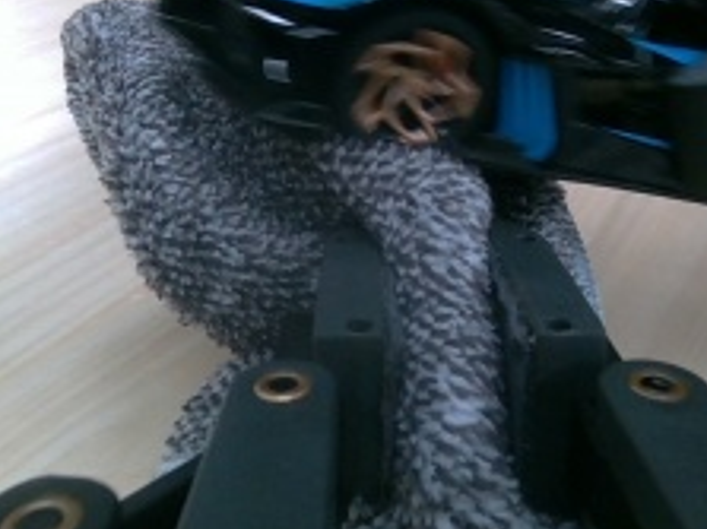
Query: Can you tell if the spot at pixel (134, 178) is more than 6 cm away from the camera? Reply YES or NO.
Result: YES.
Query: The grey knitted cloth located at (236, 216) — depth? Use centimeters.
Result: Roughly 9.8 cm.
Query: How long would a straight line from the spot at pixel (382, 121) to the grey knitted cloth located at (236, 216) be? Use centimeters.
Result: Roughly 2.6 cm.
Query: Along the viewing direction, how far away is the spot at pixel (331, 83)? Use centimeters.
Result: Roughly 9.6 cm.
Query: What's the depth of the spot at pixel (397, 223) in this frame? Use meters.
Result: Roughly 0.088 m.
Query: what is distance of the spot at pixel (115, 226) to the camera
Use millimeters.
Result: Roughly 212 mm.
